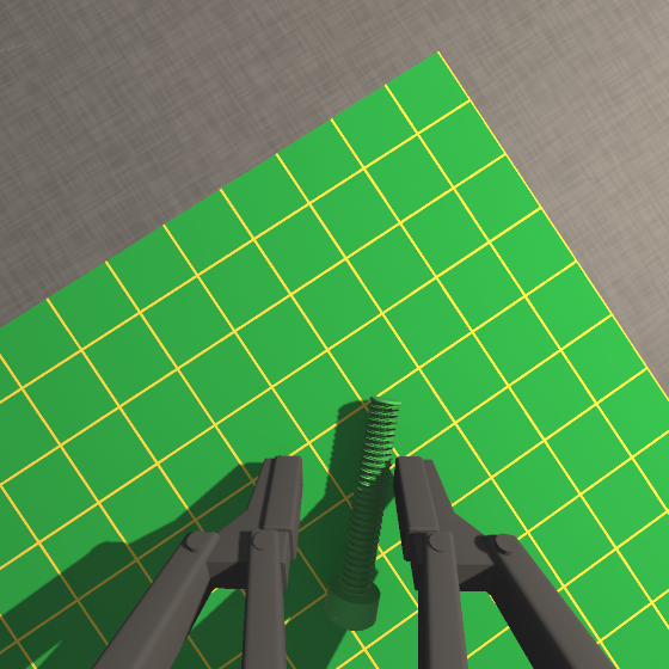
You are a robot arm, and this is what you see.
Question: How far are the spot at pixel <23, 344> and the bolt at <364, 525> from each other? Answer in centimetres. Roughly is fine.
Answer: Approx. 12 cm.

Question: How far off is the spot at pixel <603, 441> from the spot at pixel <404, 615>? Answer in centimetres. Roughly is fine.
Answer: Approx. 9 cm.

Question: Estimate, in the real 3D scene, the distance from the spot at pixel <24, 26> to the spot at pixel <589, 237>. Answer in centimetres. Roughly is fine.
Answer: Approx. 19 cm.

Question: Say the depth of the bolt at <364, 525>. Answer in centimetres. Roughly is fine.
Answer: Approx. 12 cm.

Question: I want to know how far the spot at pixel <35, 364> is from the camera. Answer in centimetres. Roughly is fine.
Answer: Approx. 13 cm.

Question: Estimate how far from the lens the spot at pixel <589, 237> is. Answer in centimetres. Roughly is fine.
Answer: Approx. 14 cm.

